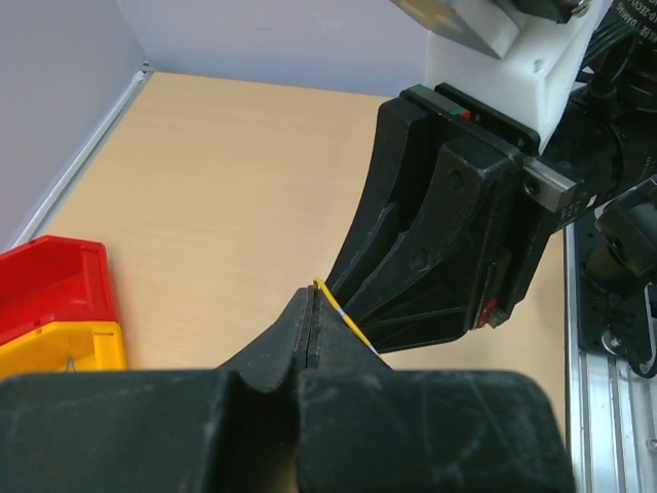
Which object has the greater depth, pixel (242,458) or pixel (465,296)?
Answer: pixel (465,296)
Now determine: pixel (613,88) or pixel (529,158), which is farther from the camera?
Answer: pixel (613,88)
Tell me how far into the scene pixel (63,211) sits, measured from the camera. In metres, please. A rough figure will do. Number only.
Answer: 0.58
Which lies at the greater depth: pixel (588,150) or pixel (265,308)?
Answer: pixel (265,308)
